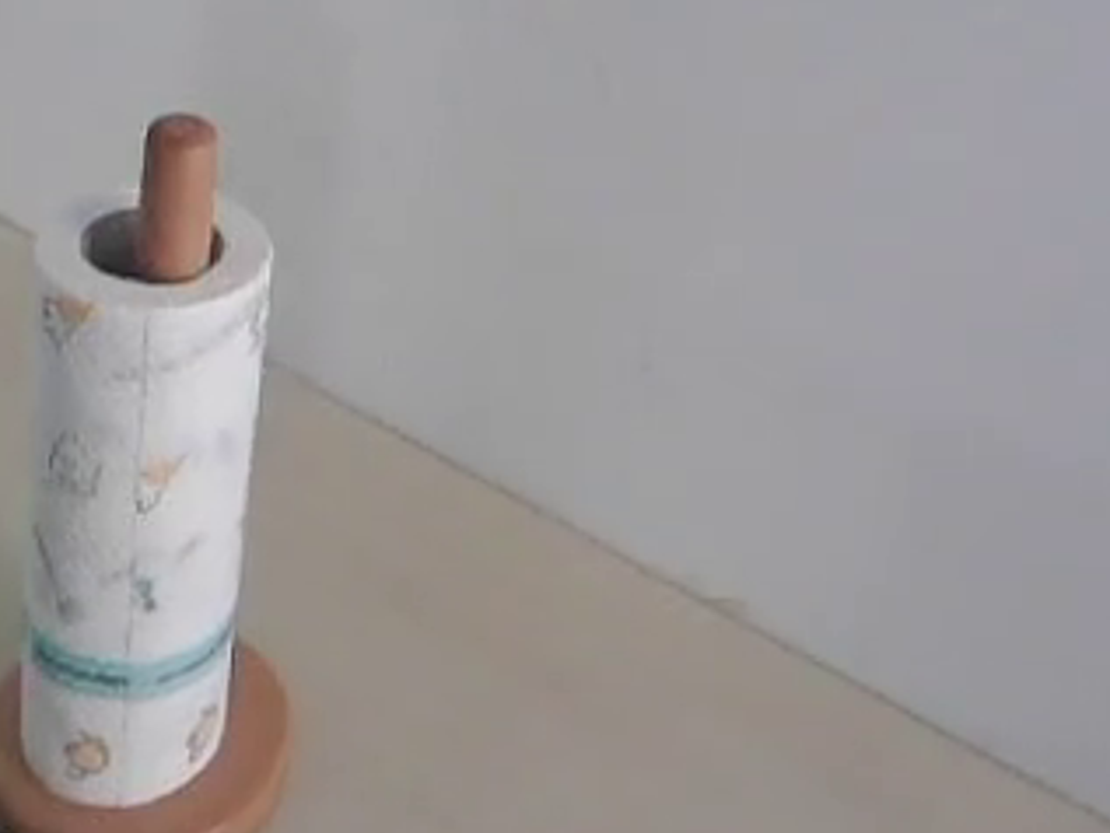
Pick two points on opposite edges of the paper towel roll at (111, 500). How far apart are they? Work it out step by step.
Physical size ≈ 7.4 cm
Opposite edges: (35, 498), (241, 505)
Size in the image = √((241 − 35)² + (505 − 498)²) = 206 px
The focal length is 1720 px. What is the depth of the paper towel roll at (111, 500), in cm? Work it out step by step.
Depth = focal length × physical size / size in the image = 1720 × 7.4 / 206 = 61.8 cm
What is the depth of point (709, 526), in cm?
85.9
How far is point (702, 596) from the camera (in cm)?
88.2
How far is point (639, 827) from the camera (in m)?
0.760
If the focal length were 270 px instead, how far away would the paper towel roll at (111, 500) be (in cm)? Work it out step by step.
Depth = focal length × physical size / size in the image = 270 × 7.4 / 206 = 9.7 cm
